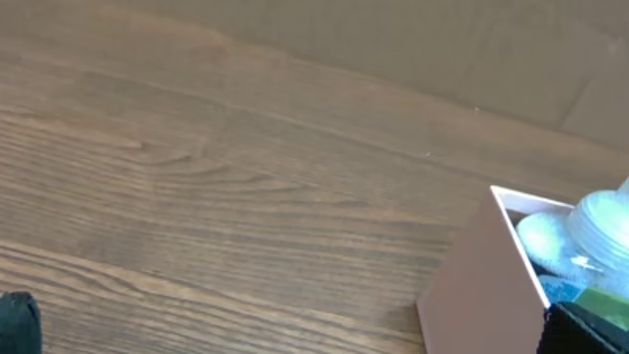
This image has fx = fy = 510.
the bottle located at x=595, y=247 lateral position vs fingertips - 0.14 m to the right
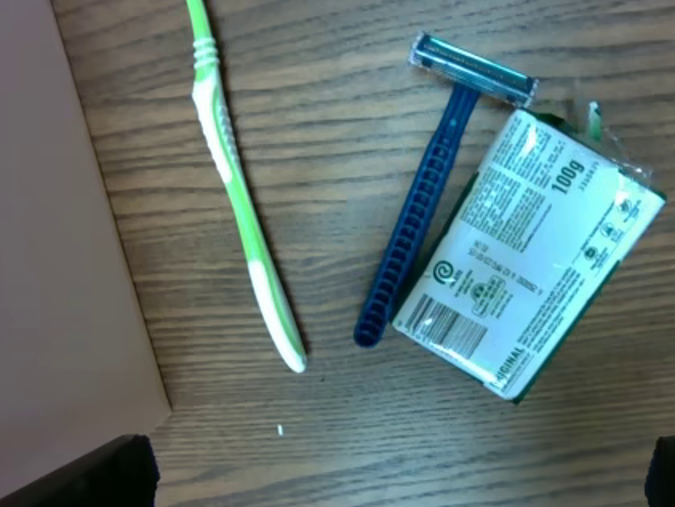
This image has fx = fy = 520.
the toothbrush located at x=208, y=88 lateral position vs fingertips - 0.07 m to the left
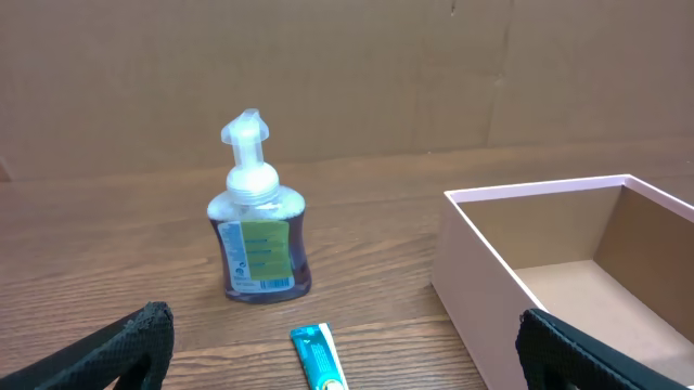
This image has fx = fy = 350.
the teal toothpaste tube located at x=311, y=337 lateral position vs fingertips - 0.03 m to the left
